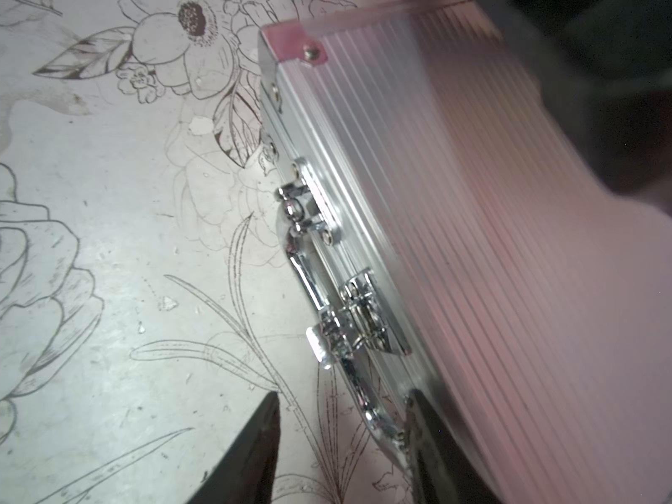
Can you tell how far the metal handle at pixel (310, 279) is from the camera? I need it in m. 0.130 m from the camera.
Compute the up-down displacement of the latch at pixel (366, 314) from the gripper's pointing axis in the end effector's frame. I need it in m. 0.021 m up in the wrist view.
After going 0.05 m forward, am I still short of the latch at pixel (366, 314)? No
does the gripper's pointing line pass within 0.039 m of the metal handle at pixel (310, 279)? Yes
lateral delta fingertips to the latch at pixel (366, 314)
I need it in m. Roughly 0.007 m right for the latch at pixel (366, 314).
